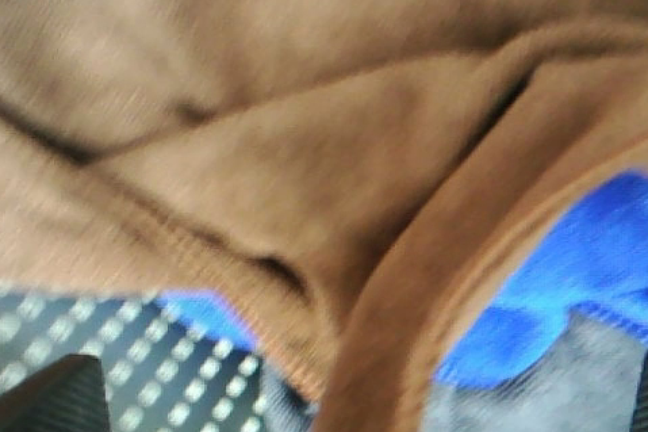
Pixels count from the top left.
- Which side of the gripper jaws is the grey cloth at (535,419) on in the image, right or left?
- Right
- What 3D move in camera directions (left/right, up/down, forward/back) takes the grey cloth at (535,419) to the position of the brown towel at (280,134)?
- 2.8in to the left; 3.1in up; 0.9in back
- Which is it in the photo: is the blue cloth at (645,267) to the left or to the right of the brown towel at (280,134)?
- Right
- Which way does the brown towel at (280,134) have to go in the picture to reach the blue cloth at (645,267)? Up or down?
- Down
